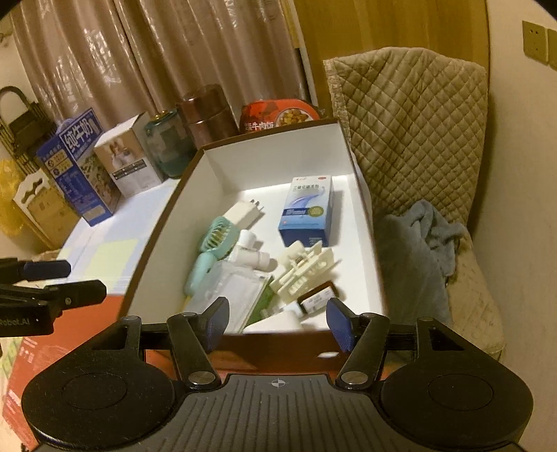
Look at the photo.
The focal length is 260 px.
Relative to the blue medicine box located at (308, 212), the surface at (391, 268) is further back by 18.8 cm.
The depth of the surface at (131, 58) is 105.8 cm.
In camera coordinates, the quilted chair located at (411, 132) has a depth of 52.3 cm.
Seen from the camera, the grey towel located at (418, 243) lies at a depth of 52.2 cm.
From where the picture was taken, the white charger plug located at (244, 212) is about 42.1 cm away.
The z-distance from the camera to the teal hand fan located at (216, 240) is 36.8 cm.
